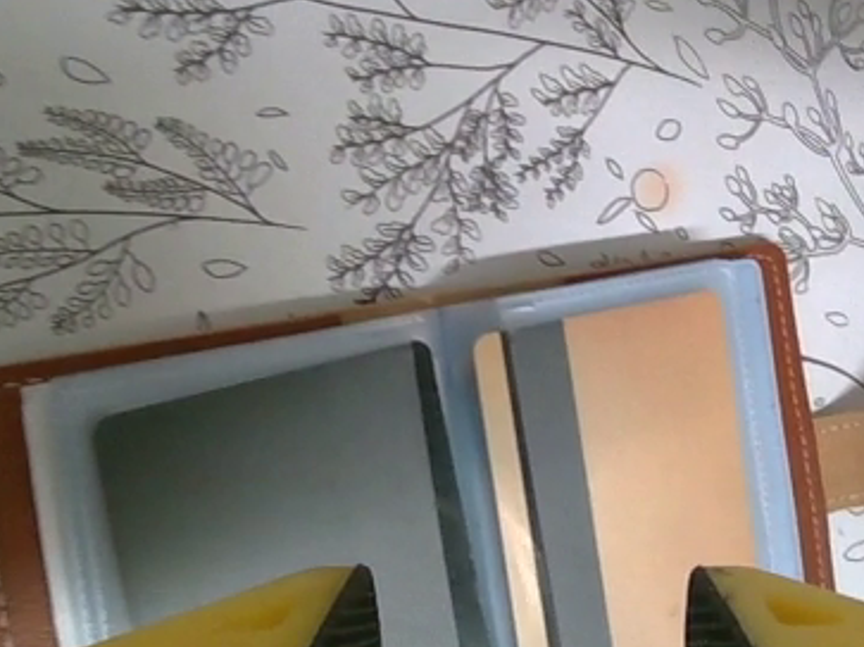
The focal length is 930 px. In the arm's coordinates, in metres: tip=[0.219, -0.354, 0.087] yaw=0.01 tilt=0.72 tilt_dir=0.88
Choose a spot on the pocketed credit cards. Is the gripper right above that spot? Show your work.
Pocketed credit cards: pixel (260, 460)
Going straight down, the gripper lands at: (341, 516)
Offset right in the picture ≈ -0.013 m
Offset up in the picture ≈ 0.010 m
Picture right, in the arm's axes = (cos(yaw), sin(yaw)) = (cos(0.01), sin(0.01)) = (1.000, 0.010)
Picture up, in the arm's axes = (-sin(yaw), cos(yaw)) = (-0.010, 1.000)
Move = offset right * picture right + offset up * picture up = -0.013 * (1.000, 0.010) + 0.010 * (-0.010, 1.000) = (-0.013, 0.010) m
Goal = tip + move = (0.219, -0.354) + (-0.013, 0.010) = (0.206, -0.344) m
Length of the move = sqrt((-0.013)^2 + 0.010^2) = 0.016 m
Lined up (within 0.02 m)? 0.016 < 0.02, so yes
